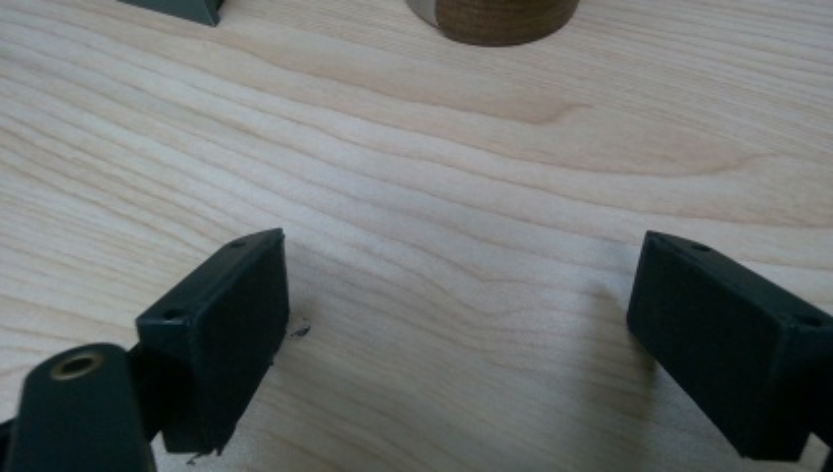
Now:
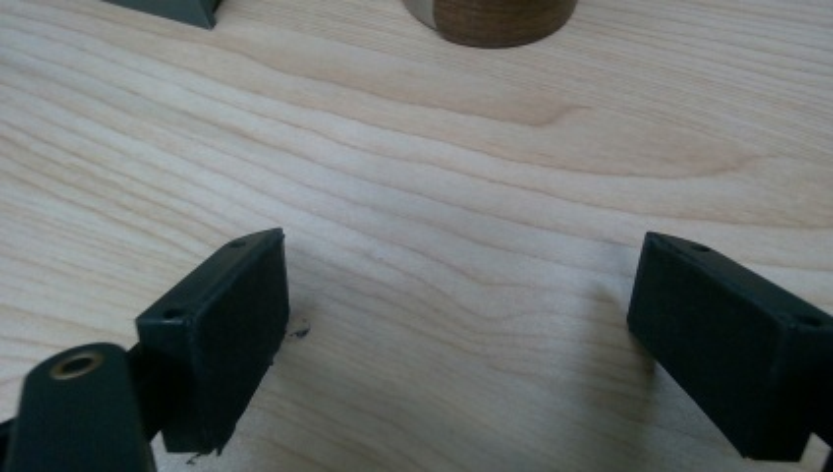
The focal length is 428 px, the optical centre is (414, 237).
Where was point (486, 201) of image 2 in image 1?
[486, 198]
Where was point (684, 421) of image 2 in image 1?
[682, 418]
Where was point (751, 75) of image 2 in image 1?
[753, 75]
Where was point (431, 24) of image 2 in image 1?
[433, 22]
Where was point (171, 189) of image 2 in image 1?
[174, 184]
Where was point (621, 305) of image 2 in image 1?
[620, 303]
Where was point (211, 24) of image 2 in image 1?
[215, 21]
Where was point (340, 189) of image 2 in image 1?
[341, 185]
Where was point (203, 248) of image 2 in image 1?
[205, 242]
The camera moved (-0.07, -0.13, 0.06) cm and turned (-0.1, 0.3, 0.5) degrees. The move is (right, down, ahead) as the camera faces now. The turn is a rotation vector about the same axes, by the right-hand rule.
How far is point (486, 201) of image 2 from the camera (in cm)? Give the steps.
Same point in image 1: (486, 198)
Lens distortion: small
Corrected for the turn = (486, 198) rotated by (0.1, -0.3, -0.5) degrees = (483, 197)
Parallax in y = 197 - 201 = -4 px, too small to triangulate
Estimated depth: about 11.7 cm
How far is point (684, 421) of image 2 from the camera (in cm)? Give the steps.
Same point in image 1: (682, 418)
Lens distortion: small
Corrected for the turn = (682, 418) rotated by (0.1, -0.3, -0.5) degrees = (680, 414)
Parallax in y = 414 - 421 = -7 px, too small to triangulate
Estimated depth: about 9.1 cm
